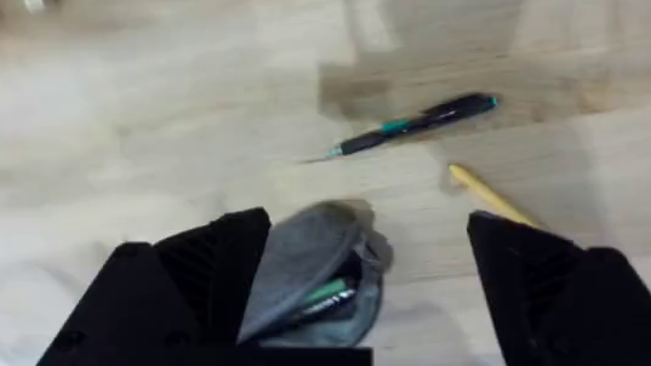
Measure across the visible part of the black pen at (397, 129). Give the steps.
Real span ≈ 14.0 cm
Endpoints: (329, 152), (494, 97)
Span in the image = √((494 − 329)² + (152 − 97)²) = 174 px
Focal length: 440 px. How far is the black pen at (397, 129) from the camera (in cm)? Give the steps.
Depth = focal length × real span ÷ span in the image = 440 × 14.0 ÷ 174 = 35.4 cm
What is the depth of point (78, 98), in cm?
38.9
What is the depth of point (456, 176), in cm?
37.0
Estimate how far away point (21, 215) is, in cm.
45.0
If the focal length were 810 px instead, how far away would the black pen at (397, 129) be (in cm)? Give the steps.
Depth = focal length × real span ÷ span in the image = 810 × 14.0 ÷ 174 = 65.2 cm
